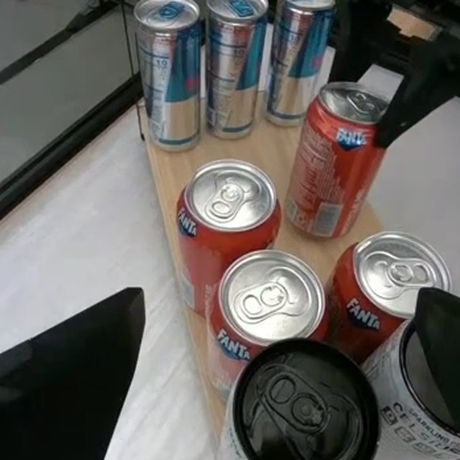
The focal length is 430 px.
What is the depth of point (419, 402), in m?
0.16
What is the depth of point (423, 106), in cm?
27.2
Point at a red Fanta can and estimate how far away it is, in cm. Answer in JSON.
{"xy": [266, 299], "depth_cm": 21.6}
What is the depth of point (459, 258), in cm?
44.2
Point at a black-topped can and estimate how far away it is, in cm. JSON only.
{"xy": [300, 401], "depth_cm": 15.7}
